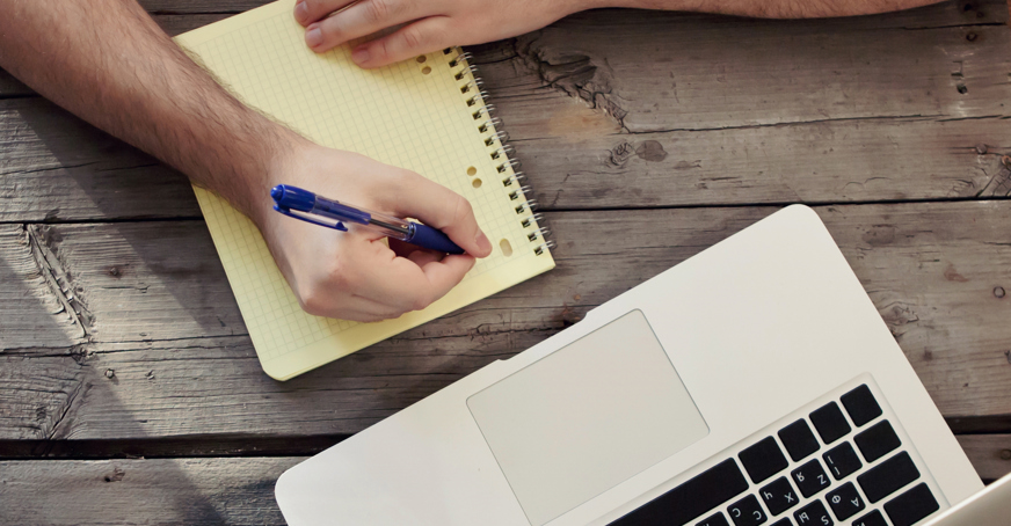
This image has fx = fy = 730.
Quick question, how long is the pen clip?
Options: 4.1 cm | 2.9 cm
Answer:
4.1 cm
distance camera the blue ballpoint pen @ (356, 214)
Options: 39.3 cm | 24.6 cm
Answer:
39.3 cm
